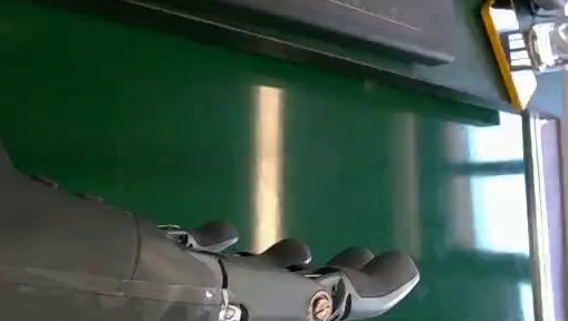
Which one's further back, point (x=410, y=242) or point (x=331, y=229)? Point (x=410, y=242).
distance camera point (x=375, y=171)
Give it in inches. 20.2 in.
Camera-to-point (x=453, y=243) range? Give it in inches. 24.0 in.
